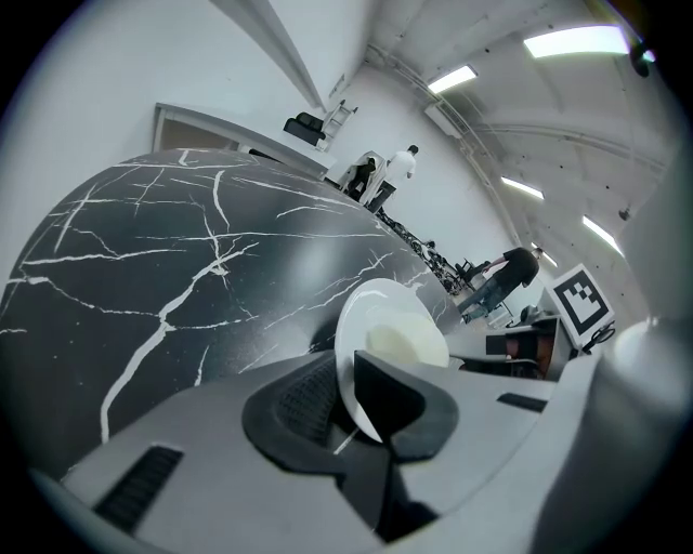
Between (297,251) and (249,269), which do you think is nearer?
(249,269)

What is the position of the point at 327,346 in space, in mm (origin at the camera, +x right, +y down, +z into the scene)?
(-16, 64, 134)

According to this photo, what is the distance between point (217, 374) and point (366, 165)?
2776 mm

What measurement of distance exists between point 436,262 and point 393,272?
164.73 inches

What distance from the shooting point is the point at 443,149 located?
126.76 inches

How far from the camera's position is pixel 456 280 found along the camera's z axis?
391.4 centimetres

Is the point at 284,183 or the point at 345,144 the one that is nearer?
the point at 284,183

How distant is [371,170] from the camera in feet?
7.199

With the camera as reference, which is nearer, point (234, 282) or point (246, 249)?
point (234, 282)

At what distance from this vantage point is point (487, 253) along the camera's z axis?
4950 millimetres

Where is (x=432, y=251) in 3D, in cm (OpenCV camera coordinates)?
(247.3, -62.4, 430.8)

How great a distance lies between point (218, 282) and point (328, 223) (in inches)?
9.03

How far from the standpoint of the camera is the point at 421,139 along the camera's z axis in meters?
3.125

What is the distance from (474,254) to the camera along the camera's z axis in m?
4.989

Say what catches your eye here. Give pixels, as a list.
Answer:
- plate [374,319]
- food [406,344]

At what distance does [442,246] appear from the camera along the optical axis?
190.39 inches

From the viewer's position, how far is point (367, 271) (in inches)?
10.30

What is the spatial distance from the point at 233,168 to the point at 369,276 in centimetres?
33.4
